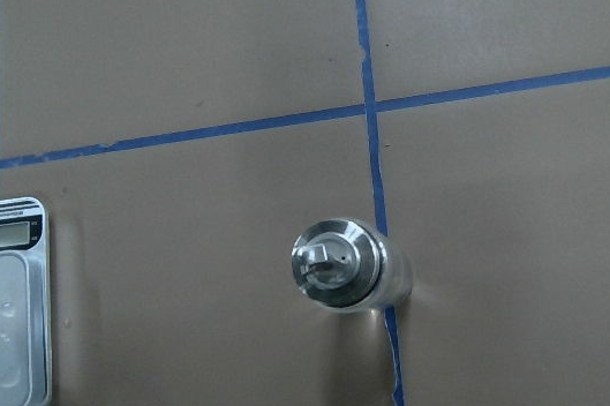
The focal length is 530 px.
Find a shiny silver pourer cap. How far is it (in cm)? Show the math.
Location: (336, 255)
Endpoints: (305, 231), (368, 294)
Size in the image = √((368 - 305)² + (294 - 231)²) = 89 px
Real size ≈ 5.2 cm
Depth = focal length × real size / size in the image = 530 × 5.2 / 89 = 31.0 cm
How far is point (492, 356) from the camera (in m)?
0.447
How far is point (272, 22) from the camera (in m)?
0.518
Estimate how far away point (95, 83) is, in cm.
54.0
